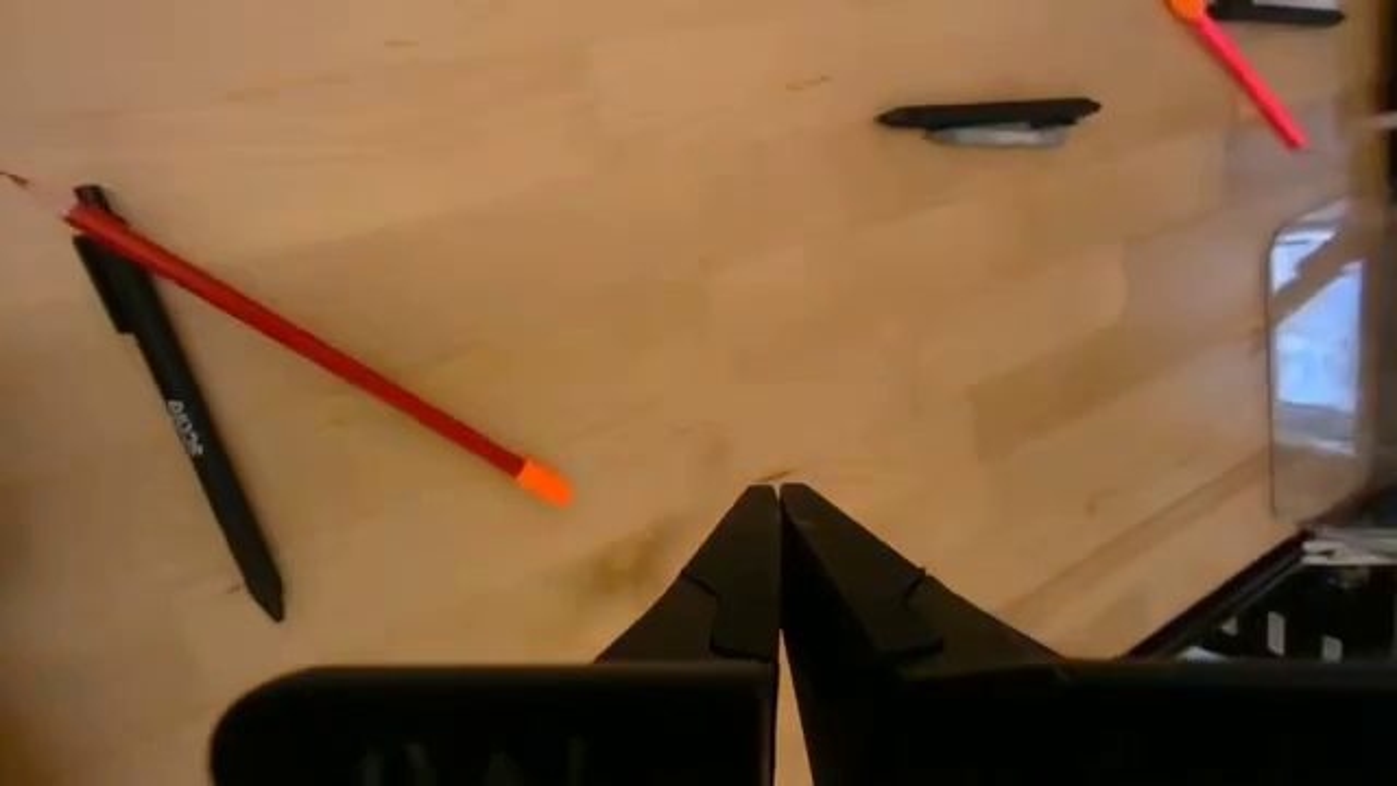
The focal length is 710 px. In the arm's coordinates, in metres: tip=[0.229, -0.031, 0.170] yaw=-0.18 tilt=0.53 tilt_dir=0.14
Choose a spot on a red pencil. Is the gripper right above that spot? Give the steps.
Red pencil: at (540, 481)
Going straight down, the gripper lands at: (497, 371)
Error right in the picture ≈ 0.013 m
Error up in the picture ≈ -0.043 m
Picture right, in the arm's axes = (cos(yaw), sin(yaw)) = (cos(-0.18), sin(-0.18)) = (0.984, -0.179)
Picture up, in the arm's axes = (-sin(yaw), cos(yaw)) = (0.179, 0.984)
Move = error right × picture right + error up × picture up = 0.013 × (0.984, -0.179) + (-0.043) × (0.179, 0.984) = (0.005, -0.045) m
Goal = tip + move = (0.229, -0.031) + (0.005, -0.045) = (0.234, -0.076) m
Length of the move = √(0.005² + (-0.045)²) = 0.045 m
Lined up (within 0.02 m)? 0.045 ≥ 0.02, so no
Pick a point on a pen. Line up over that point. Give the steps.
Pen: at (123, 282)
Going straight down, the gripper lands at: (497, 371)
Error right in the picture ≈ -0.109 m
Error up in the picture ≈ 0.035 m
Picture right, in the arm's axes = (cos(yaw), sin(yaw)) = (cos(-0.18), sin(-0.18)) = (0.984, -0.179)
Picture up, in the arm's axes = (-sin(yaw), cos(yaw)) = (0.179, 0.984)
Move = error right × picture right + error up × picture up = -0.109 × (0.984, -0.179) + 0.035 × (0.179, 0.984) = (-0.101, 0.054) m
Goal = tip + move = (0.229, -0.031) + (-0.101, 0.054) = (0.128, 0.023) m
Length of the move = √((-0.101)² + 0.054²) = 0.115 m
Already lined up (within 0.02 m)? 0.115 ≥ 0.02, so no
